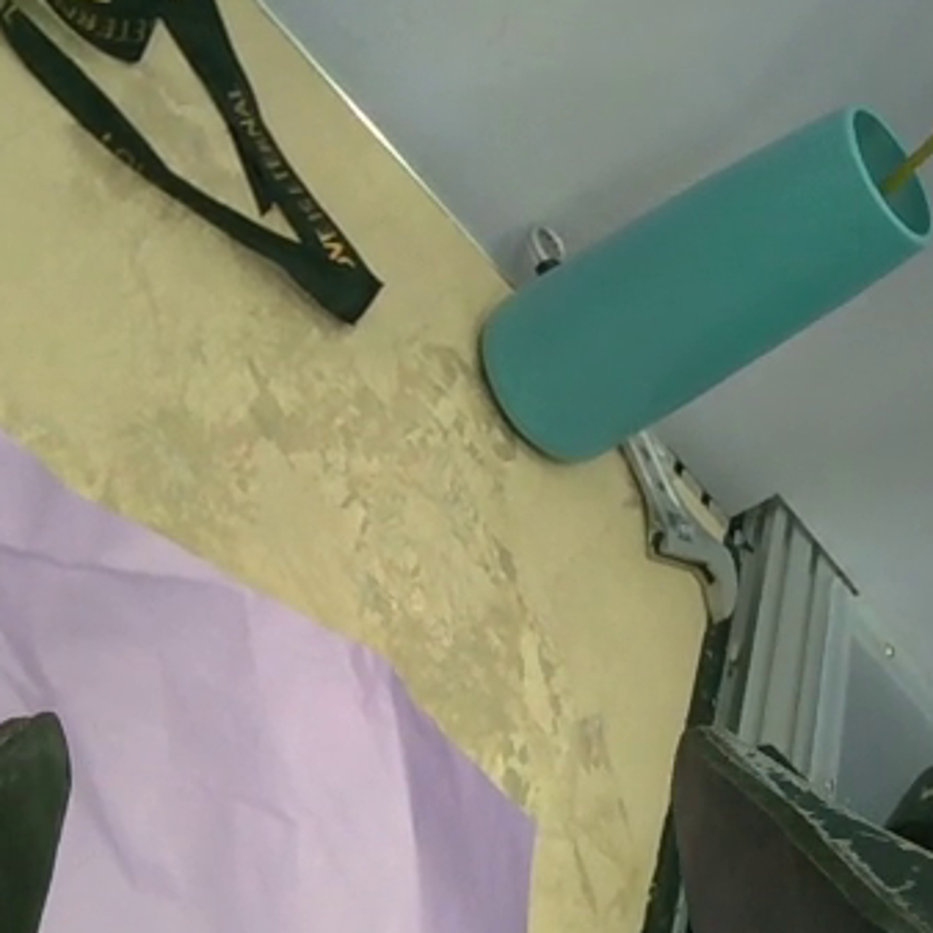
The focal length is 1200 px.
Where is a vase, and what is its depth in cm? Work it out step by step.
Position in the image: (666, 307)
Endpoints: (659, 206), (752, 360)
Apparent span = √((752 - 659)² + (360 - 206)²) = 180 px
Actual span ≈ 8.4 cm
Distance from the camera = focal length × actual span / apparent span = 1200 × 8.4 / 180 = 56.0 cm
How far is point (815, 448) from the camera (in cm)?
76.6
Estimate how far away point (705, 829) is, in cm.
13.1
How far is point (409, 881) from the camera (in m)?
0.463
